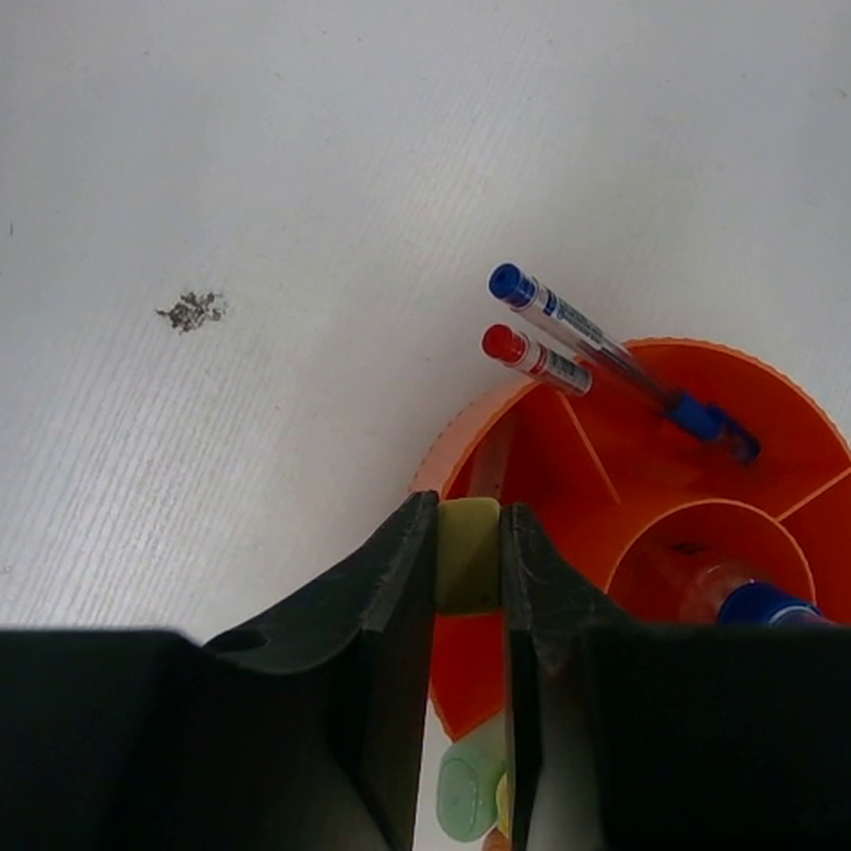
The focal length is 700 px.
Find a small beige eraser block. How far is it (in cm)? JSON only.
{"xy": [466, 555], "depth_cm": 13.2}
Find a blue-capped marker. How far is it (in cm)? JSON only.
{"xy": [768, 605], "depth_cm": 16.5}
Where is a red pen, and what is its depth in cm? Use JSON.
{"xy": [536, 357], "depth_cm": 16.9}
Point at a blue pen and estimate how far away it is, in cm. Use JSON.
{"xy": [618, 363], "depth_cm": 18.9}
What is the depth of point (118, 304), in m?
0.250
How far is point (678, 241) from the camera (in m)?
0.299
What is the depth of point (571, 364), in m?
0.182
